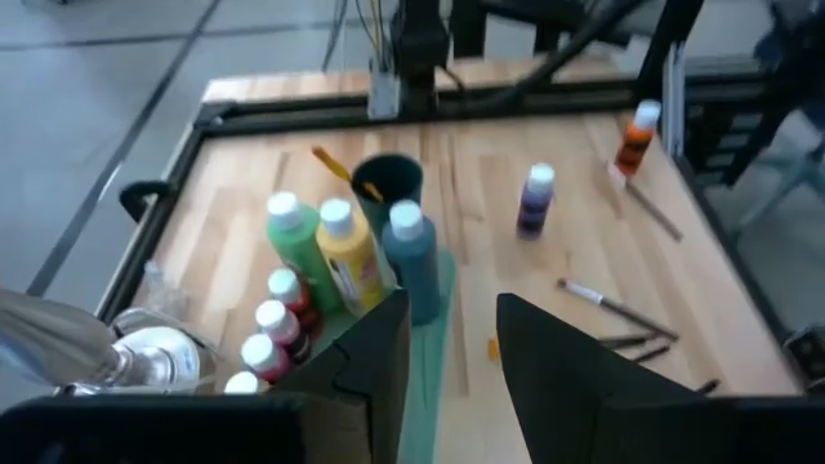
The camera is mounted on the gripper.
Between the pink paint bottle at (264, 356) and the paintbrush at (339, 168), which sits farther from the robot's fingertips? The paintbrush
Does the gripper undershoot the yellow bottle at (342, 233) with its fingertips when it advances 20 in in its pointing direction? Reply YES or NO. NO
In the camera image, which side of the yellow bottle at (342, 233) is the hand on: right or left? Right
which way does the yellow bottle at (342, 233) move in the image to get to the pink paint bottle at (264, 356), up or down? Down
